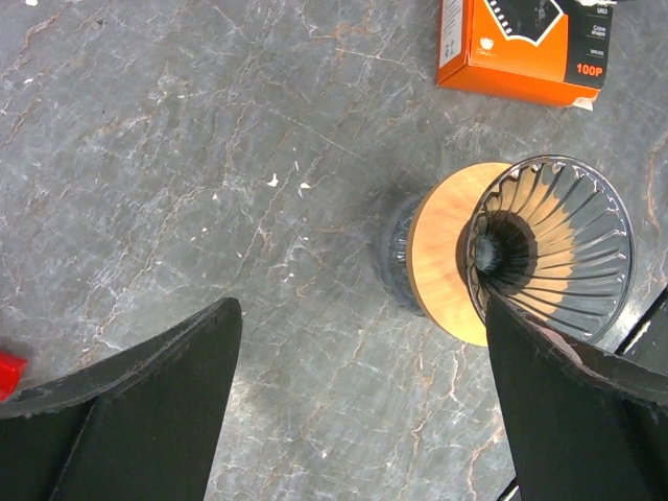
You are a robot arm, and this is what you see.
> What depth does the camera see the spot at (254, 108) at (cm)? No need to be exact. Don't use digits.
thirty-six centimetres
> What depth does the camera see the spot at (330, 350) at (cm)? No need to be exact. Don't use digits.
thirty-seven centimetres
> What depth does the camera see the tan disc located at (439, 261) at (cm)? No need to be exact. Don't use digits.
twenty-eight centimetres
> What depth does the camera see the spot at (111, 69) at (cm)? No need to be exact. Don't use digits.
thirty-four centimetres
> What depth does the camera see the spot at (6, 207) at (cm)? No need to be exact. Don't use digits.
thirty-two centimetres
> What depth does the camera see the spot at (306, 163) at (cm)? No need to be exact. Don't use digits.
thirty-seven centimetres
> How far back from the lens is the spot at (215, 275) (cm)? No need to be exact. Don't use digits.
thirty-five centimetres
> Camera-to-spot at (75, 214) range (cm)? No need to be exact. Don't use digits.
thirty-three centimetres
